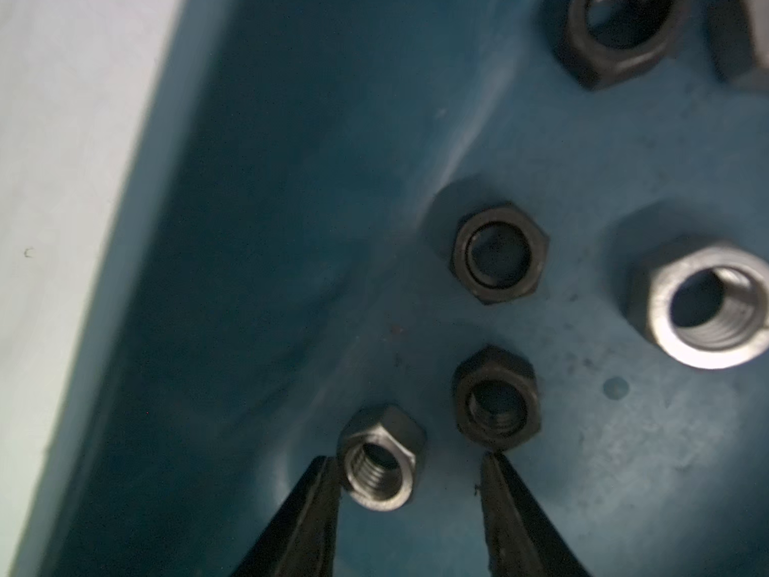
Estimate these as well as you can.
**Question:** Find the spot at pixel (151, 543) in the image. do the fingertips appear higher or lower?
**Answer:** higher

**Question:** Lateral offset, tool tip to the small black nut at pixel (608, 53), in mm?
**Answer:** 39 mm to the right

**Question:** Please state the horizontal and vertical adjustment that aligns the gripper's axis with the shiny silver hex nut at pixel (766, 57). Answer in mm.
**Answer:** 65 mm to the right, 93 mm up

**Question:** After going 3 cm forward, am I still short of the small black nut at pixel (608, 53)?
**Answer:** no

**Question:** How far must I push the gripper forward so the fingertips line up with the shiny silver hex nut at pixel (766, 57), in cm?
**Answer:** 0.8 cm

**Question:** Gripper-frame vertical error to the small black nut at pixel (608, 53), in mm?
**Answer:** 94 mm up

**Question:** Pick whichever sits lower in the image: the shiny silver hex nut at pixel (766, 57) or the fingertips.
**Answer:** the fingertips

